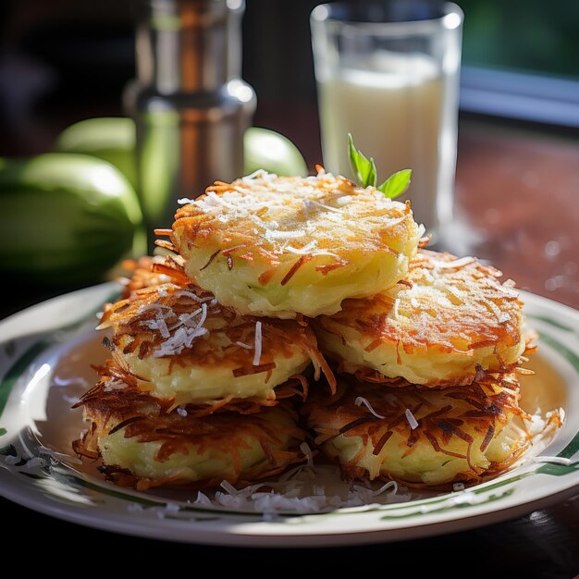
If you measured the golden brown fritter at (294, 243) with a tape, what would you get along its longest side in cm? Format: JSON
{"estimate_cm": 7.7}
Which one's nearer, the herb garnish or the golden brown fritter at (294, 243)? Format: JSON
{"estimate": "golden brown fritter"}
